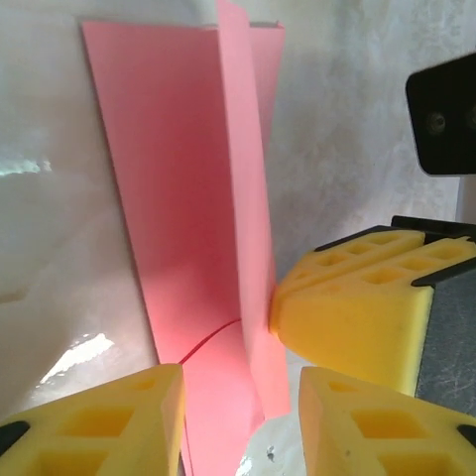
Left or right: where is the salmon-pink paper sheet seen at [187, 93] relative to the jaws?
My answer: left.
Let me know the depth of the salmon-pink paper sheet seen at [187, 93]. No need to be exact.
It's about 11 cm away.
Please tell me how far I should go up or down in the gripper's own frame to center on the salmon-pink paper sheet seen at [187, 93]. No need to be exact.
6 cm up relative to the gripper axis.
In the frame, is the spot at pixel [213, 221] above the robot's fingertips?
Yes.
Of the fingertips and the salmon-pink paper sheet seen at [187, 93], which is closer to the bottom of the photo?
The fingertips are closer to the bottom edge than the salmon-pink paper sheet seen at [187, 93].
